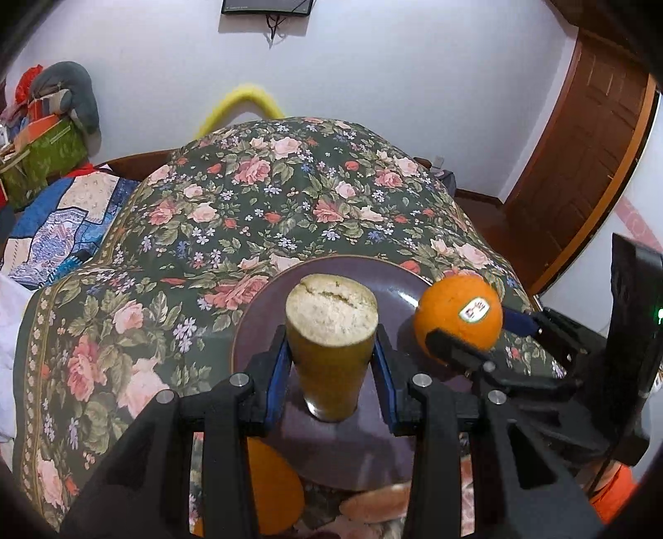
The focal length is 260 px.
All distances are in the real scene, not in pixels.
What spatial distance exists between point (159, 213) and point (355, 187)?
32.9 cm

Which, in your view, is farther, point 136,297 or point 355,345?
point 136,297

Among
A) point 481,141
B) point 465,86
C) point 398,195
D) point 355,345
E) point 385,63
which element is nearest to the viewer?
point 355,345

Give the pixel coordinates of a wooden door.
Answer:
(580, 157)

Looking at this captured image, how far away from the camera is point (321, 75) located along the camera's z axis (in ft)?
3.314

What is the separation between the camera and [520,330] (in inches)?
5.99

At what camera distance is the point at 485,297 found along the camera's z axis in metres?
0.146

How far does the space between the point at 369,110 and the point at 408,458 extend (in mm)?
1481

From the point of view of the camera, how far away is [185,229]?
29.8 cm

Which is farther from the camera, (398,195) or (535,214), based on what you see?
(535,214)

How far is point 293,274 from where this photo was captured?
0.710 feet

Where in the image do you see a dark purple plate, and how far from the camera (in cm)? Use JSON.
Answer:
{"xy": [397, 299], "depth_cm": 22.7}

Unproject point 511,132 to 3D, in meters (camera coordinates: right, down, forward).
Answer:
(1.388, -1.047, 1.399)

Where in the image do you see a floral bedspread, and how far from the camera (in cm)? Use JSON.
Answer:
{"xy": [257, 199], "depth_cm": 37.3}

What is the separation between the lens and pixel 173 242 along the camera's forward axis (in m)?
0.283

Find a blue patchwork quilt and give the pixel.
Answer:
(54,231)

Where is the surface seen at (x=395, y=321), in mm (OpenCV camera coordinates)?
(56, 48, 215)

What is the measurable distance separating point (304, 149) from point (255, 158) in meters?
0.090

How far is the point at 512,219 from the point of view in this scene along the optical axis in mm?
1761

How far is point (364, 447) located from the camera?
14.3cm

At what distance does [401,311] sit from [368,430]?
109mm
